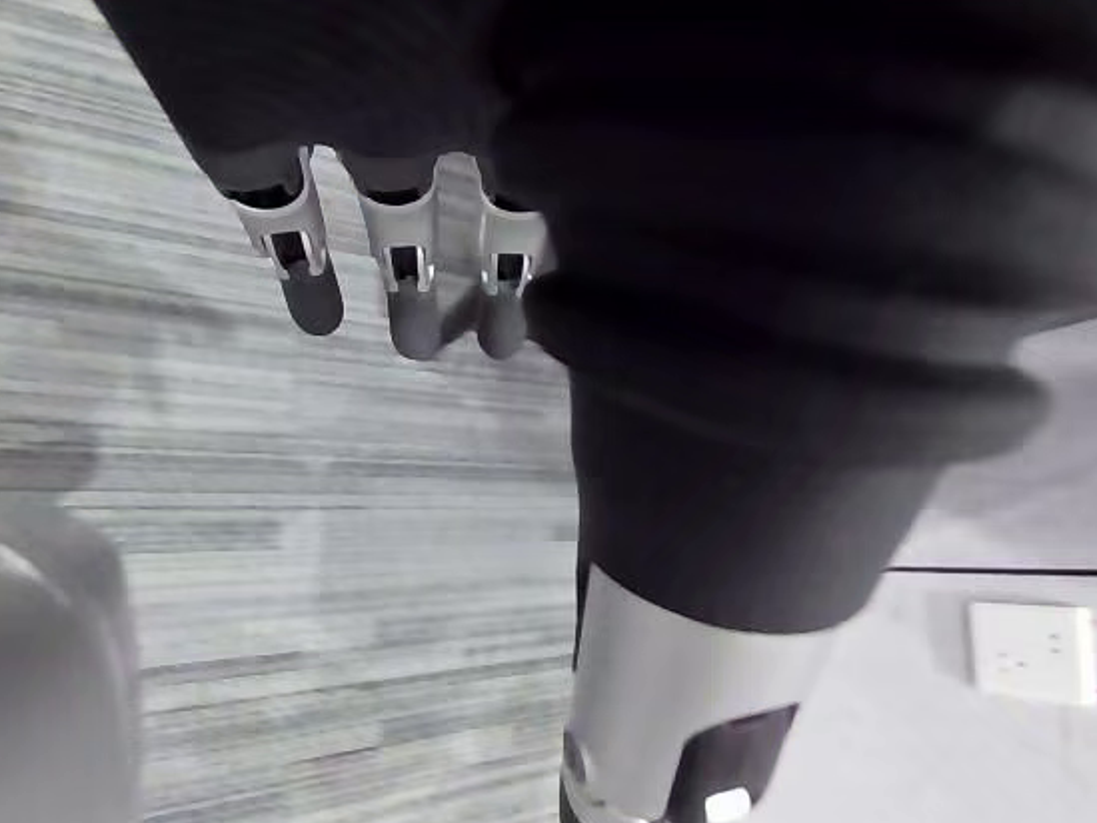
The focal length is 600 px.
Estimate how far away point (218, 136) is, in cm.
9.1
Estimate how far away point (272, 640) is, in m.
0.570
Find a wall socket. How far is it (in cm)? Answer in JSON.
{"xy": [1034, 648], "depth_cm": 56.5}
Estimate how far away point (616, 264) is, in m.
0.056
